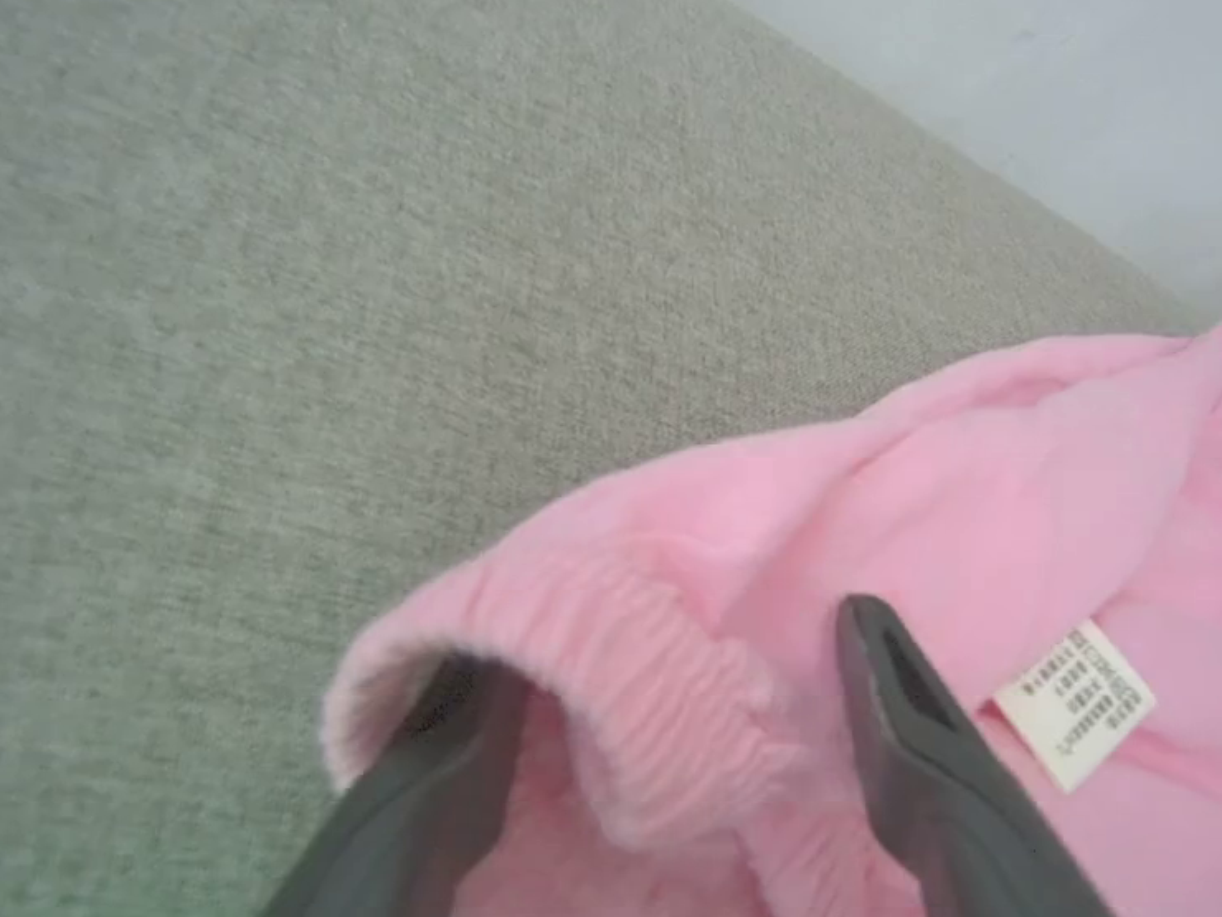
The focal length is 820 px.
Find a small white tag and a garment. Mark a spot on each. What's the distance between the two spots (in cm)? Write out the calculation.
Small white tag: pixel (1075, 703), depth ≈ 12.5 cm
Garment: pixel (1075, 484), depth ≈ 14.3 cm
Offset across the image ≈ 3.5 cm
Depth offset = 14.3 − 12.5 = 1.8 cm
Total distance = √(offset across the image² + depth offset²) = √(3.5² + 1.8²) = 3.9 cm
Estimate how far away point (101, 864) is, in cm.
8.3
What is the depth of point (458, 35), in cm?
16.4
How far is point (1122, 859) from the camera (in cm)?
12.3
